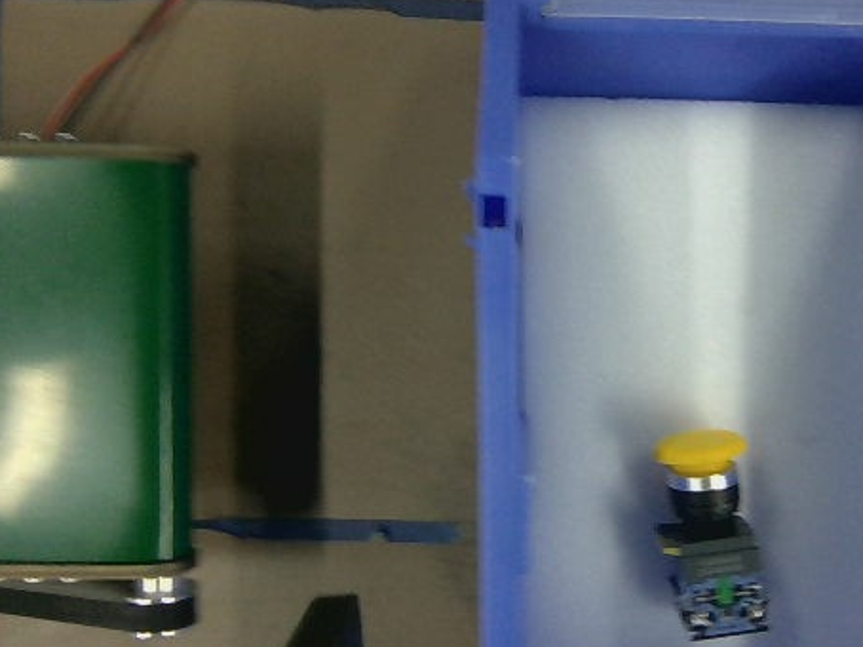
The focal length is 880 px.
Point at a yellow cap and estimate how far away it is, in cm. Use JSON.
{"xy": [698, 453], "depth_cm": 38.7}
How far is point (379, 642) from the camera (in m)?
0.423
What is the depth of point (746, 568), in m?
0.375
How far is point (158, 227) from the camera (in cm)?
34.9
